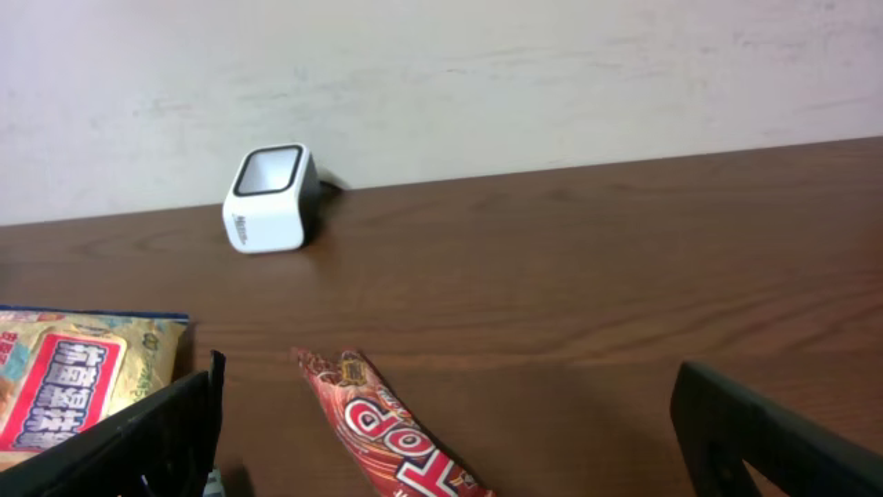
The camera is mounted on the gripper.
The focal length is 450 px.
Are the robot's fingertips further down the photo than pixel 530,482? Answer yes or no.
No.
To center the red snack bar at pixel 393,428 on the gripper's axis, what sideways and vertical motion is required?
You'd move 1.0in left and 5.2in down.
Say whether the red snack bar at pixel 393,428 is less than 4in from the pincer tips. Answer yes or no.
no
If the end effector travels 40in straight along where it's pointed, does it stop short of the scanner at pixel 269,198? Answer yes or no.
no
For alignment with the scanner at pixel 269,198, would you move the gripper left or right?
From what I can see, left.
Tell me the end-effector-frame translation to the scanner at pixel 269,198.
Go 7.1in left, 3.1in down and 14.8in forward.
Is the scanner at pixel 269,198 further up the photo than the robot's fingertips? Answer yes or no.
Yes.
